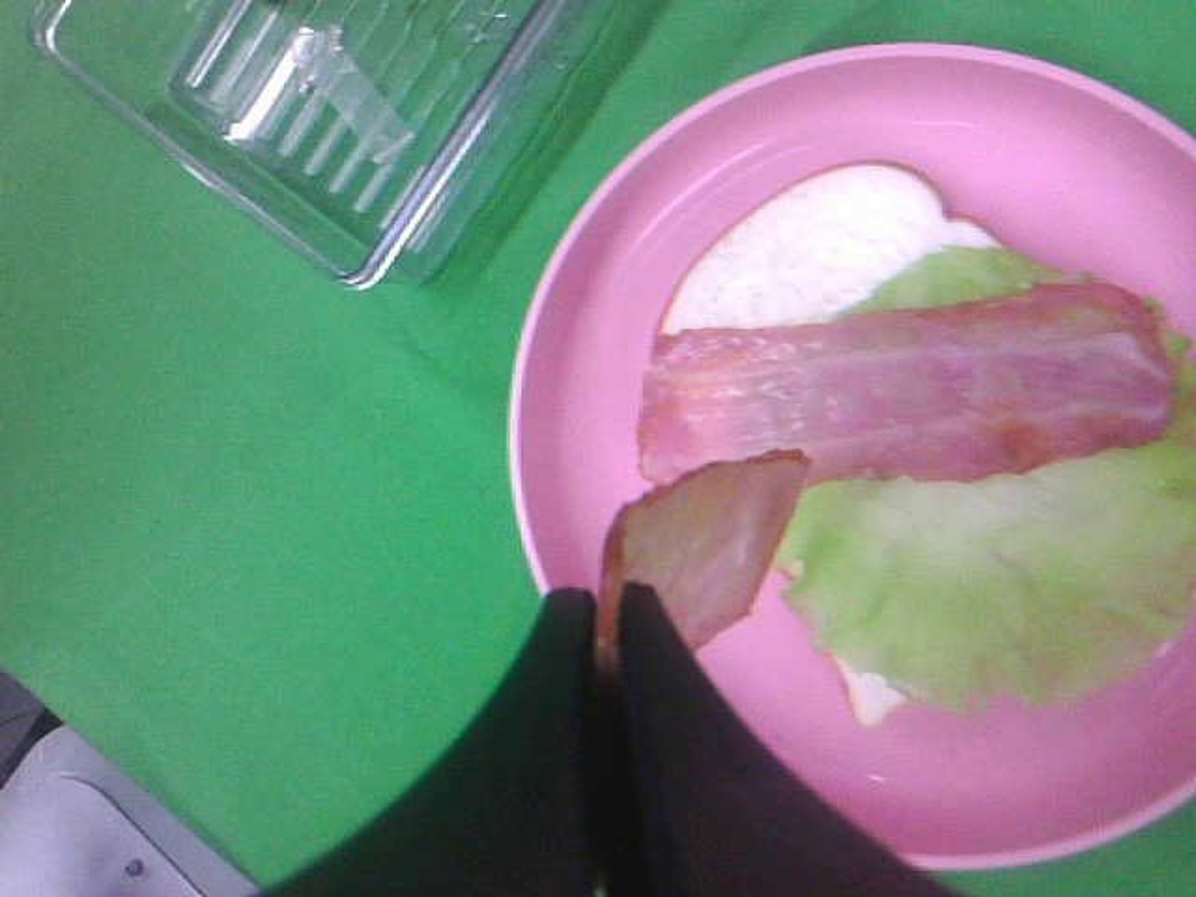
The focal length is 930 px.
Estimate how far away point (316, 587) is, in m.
0.305
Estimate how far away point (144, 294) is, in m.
0.319
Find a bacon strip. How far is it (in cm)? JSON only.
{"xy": [1056, 372], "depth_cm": 23.0}
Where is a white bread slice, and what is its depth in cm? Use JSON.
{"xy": [811, 253], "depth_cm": 25.1}
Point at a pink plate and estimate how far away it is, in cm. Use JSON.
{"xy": [1077, 176], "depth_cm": 24.6}
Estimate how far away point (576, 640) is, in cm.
10.1
